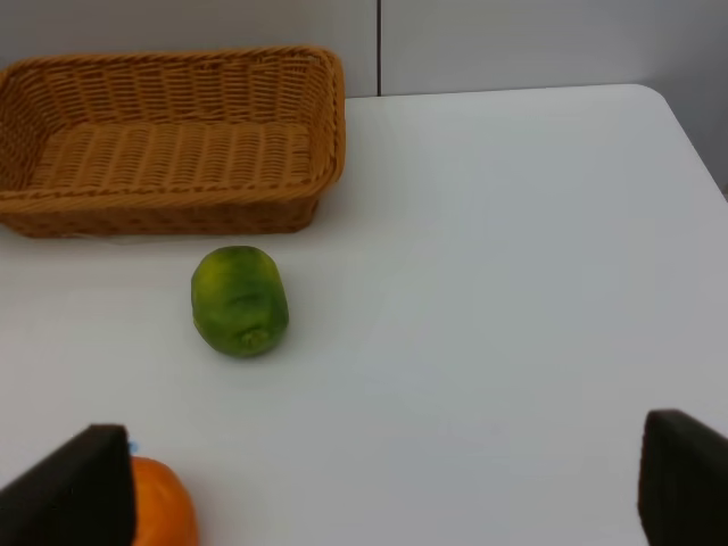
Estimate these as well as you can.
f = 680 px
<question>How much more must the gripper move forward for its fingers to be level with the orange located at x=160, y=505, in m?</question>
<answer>0.172</answer>
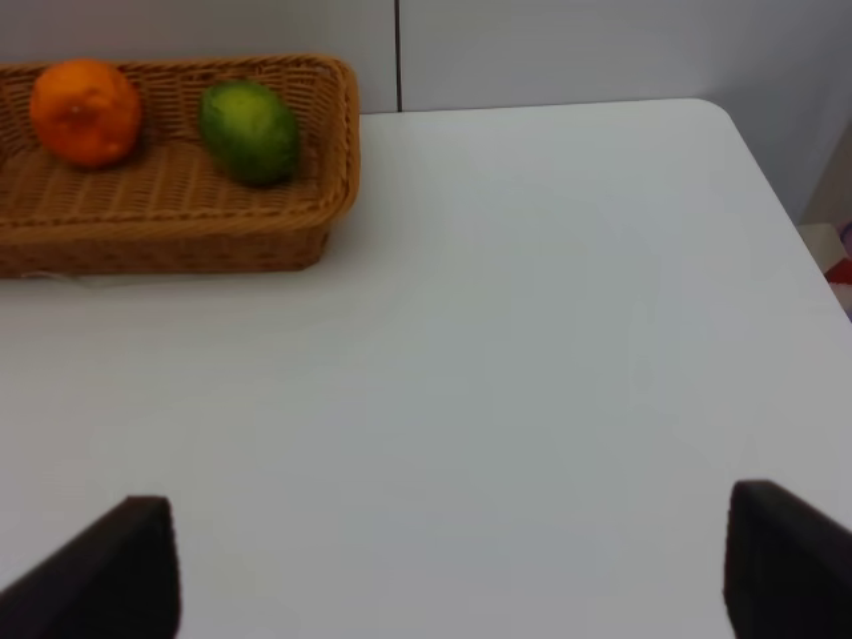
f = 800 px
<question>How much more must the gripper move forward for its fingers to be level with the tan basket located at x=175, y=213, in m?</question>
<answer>0.369</answer>
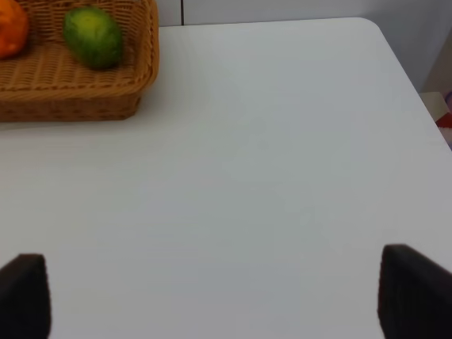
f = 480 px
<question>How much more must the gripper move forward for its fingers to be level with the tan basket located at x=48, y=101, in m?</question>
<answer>0.363</answer>
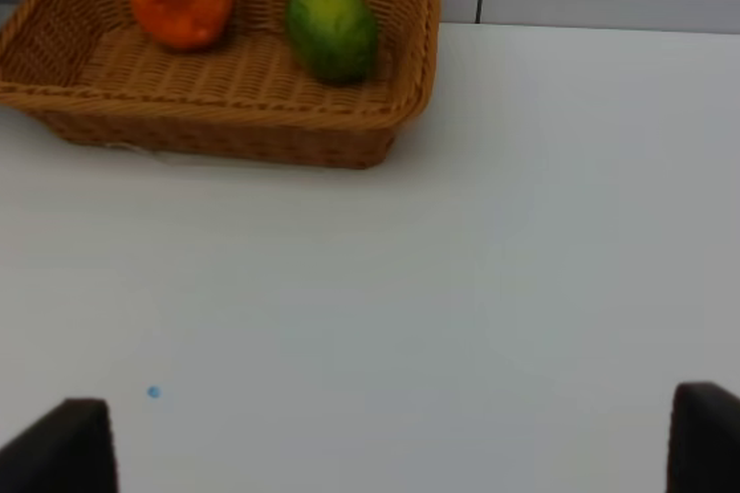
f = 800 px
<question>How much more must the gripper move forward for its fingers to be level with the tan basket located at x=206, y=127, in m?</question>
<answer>0.406</answer>
